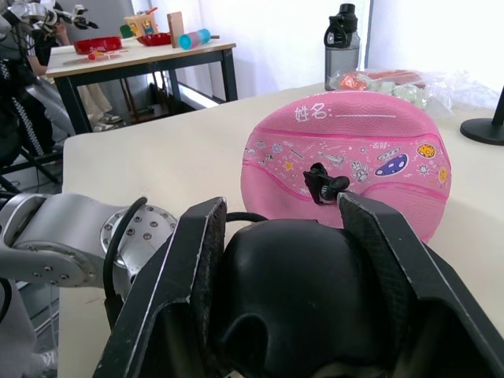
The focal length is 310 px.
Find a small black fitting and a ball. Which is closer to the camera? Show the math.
Small black fitting: at (324, 185), depth ~ 23.0 cm
Ball: at (346, 161), depth ~ 25.4 cm
Comparison: 23.0 < 25.4
Closer to the camera: small black fitting
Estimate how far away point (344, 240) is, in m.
0.076
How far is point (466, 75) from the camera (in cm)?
58.8
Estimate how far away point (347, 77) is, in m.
0.689
